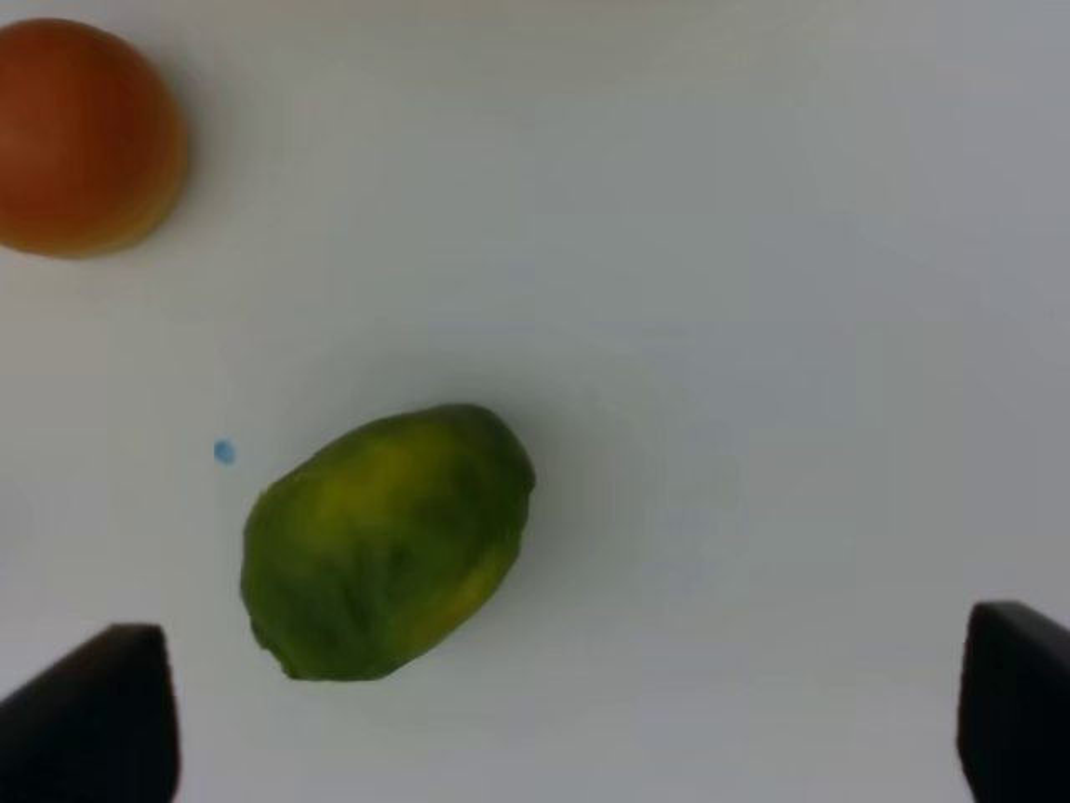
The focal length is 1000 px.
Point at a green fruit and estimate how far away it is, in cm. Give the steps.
Pixel: (388, 539)
Edges: (254, 637), (521, 444)
Size in pixels = √((521 - 254)² + (637 - 444)²) = 329 px
Actual size ≈ 8.8 cm
Distance = focal length × actual size / size in pixels = 1000 × 8.8 / 329 = 26.7 cm
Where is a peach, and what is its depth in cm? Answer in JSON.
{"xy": [81, 138], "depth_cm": 27.7}
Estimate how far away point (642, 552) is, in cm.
31.1
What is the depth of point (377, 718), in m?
0.304
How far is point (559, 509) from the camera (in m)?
0.313
